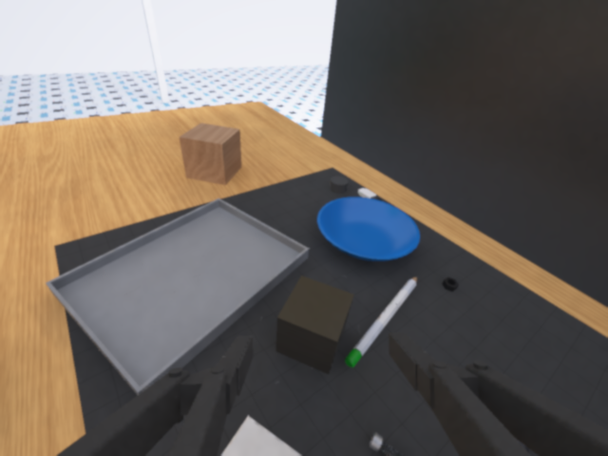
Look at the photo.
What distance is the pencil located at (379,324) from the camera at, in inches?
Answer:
10.3 in
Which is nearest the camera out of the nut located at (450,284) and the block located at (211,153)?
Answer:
the nut
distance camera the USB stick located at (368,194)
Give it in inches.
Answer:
17.2 in
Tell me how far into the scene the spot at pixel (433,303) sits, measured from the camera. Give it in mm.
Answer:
295 mm
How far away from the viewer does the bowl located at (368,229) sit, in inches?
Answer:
14.8 in
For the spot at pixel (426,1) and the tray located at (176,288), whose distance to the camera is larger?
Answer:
the spot at pixel (426,1)
